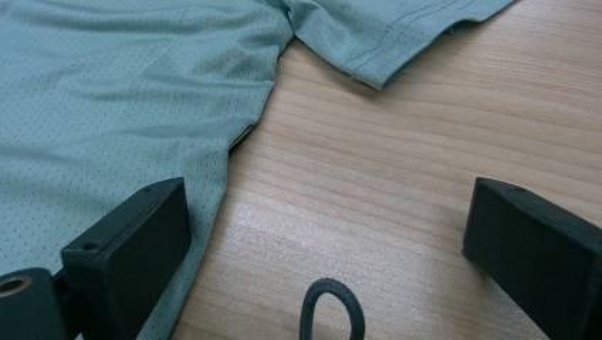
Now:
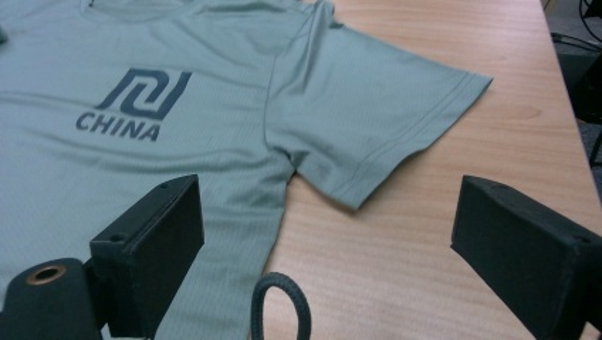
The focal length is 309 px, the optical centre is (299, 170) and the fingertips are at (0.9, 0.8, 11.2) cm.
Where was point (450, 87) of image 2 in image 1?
out of view
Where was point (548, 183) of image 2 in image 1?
out of view
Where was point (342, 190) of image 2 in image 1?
[362, 60]
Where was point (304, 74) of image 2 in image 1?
out of view
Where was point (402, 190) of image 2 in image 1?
[443, 74]
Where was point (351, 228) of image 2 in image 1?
[369, 116]
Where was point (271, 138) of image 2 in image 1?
out of view
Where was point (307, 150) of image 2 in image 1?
[314, 4]
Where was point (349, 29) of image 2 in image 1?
out of view
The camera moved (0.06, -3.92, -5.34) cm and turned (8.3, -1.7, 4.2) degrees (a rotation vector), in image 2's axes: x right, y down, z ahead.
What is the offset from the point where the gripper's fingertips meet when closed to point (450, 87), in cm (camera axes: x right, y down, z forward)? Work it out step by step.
Match in image 1: out of view, so can't triangulate
Depth by eye ≈ 23.7 cm
Right of the camera ≈ 11.7 cm
Down from the camera ≈ -6.5 cm
From the fingertips = (right, down, depth) − fingertips = (11.7, -6.5, 23.7) − (0.9, 0.8, 11.2) = (10.8, -7.3, 12.5) cm
Between the fingers? no
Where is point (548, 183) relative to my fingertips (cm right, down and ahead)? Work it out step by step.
Match in image 1: out of view, so can't triangulate
Depth by eye ≈ 18.5 cm
Right of the camera ≈ 15.1 cm
Down from the camera ≈ 0.8 cm
From the fingertips = (right, down, depth) − fingertips = (15.1, 0.8, 18.5) − (0.9, 0.8, 11.2) = (14.2, 0.0, 7.3) cm
Between the fingers? no
